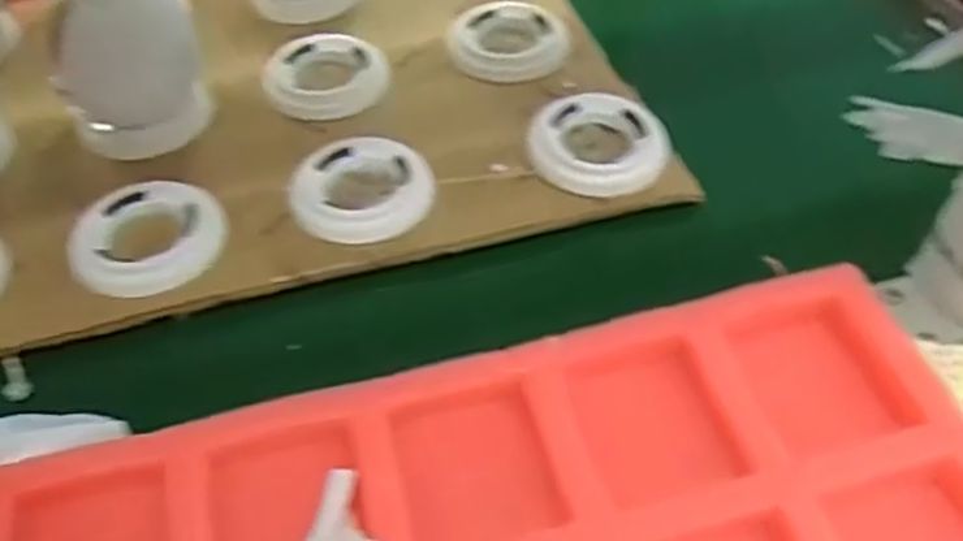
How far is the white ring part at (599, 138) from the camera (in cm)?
46.6
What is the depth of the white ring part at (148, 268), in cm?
42.3
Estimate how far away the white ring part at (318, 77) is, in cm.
50.9
